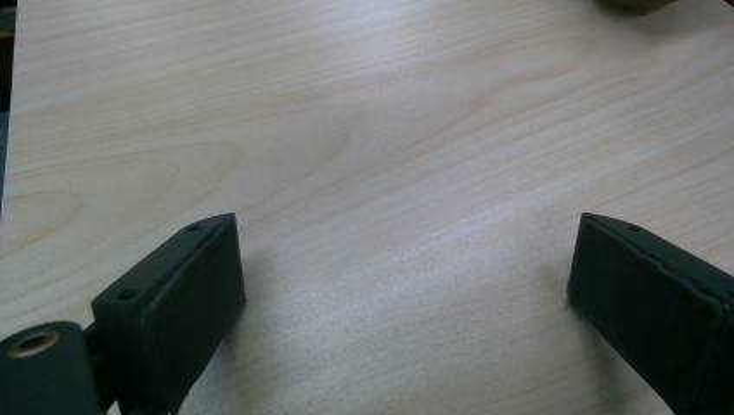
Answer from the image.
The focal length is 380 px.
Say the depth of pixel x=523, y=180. 11.7 cm
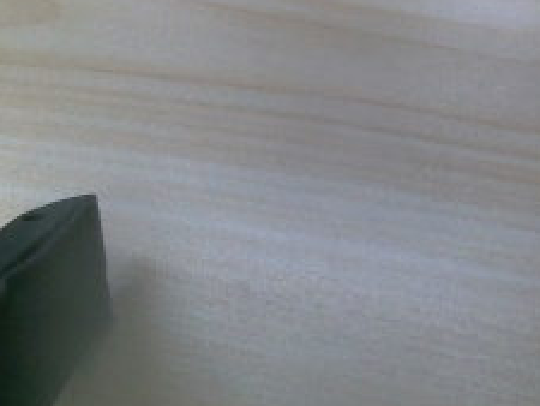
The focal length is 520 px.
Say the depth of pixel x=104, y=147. 13.0 cm
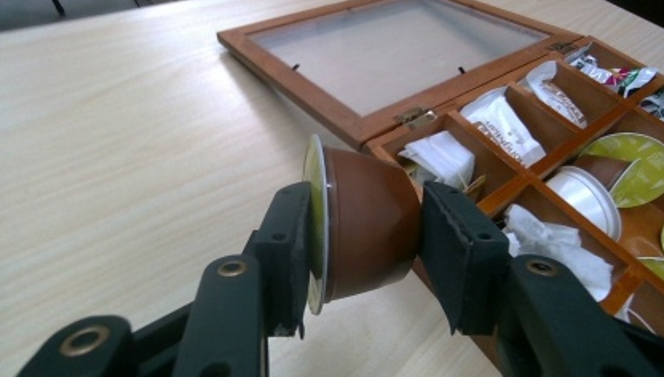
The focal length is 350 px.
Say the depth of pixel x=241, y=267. 7.0 cm
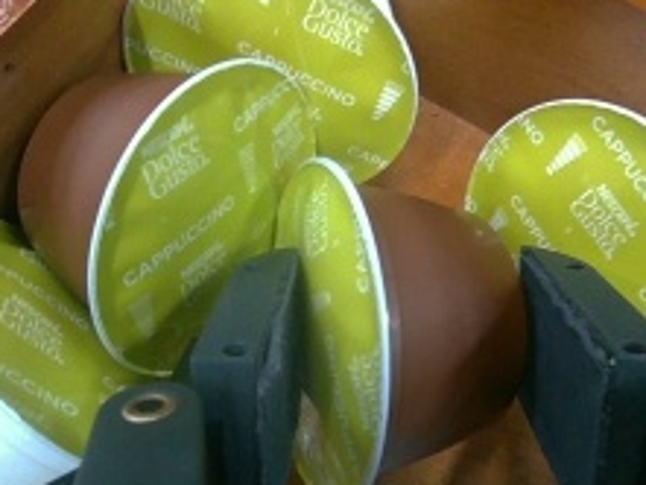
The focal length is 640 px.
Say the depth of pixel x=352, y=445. 7.6 cm
